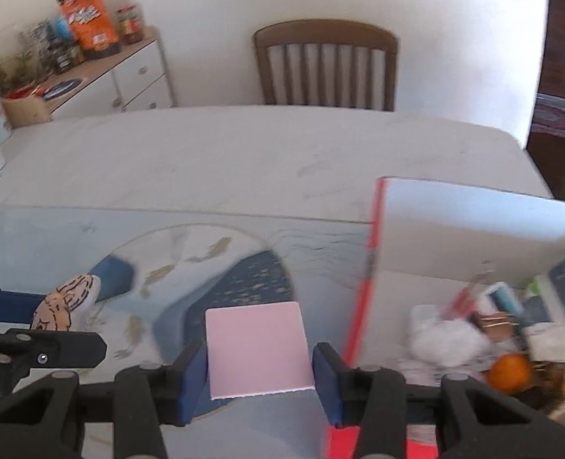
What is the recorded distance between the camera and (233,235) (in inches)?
17.63

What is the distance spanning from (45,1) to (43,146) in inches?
32.06

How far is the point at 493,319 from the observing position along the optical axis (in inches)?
11.97

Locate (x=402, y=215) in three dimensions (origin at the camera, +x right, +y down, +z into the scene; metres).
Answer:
(0.103, -0.013, 0.336)

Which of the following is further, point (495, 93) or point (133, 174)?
point (495, 93)

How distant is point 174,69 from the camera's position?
1354mm

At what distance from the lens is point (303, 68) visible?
123.1 cm

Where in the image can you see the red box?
[383,233]

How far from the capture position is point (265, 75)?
1242mm

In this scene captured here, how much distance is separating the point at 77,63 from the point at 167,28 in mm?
333

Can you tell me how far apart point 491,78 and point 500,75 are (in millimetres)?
32

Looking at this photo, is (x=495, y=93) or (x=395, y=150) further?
(x=495, y=93)

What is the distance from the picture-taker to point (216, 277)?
1.315 ft

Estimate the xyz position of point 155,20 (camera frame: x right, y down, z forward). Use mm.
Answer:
(-433, -746, 1228)

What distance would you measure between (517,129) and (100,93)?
4.406 feet

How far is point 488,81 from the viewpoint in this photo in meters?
1.125

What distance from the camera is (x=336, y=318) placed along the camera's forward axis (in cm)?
35.1

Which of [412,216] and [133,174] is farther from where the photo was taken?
[133,174]
